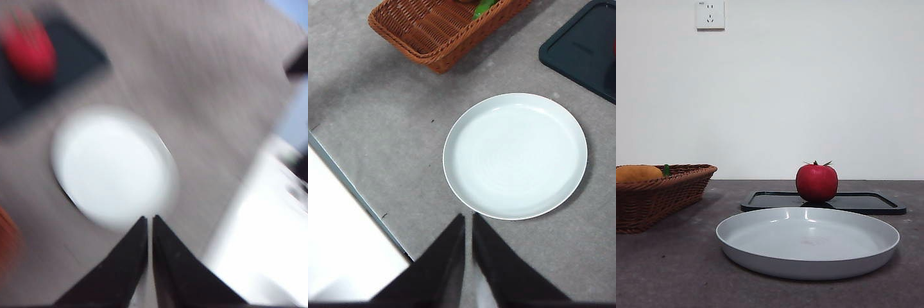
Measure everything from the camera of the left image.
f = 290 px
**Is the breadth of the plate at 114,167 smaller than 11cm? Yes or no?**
No

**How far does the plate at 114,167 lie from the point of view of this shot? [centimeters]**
47.5cm, roughly.

